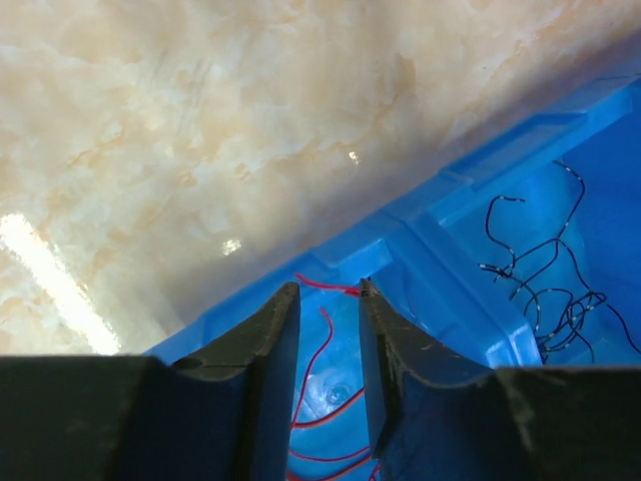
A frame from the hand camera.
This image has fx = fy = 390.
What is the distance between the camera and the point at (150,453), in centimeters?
3.6 cm

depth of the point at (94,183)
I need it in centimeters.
19.4 cm

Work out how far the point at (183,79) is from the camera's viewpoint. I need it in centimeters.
19.2 cm

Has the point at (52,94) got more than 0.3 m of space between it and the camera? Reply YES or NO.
NO

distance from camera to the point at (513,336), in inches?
5.9 in

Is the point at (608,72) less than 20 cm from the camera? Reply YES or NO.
NO

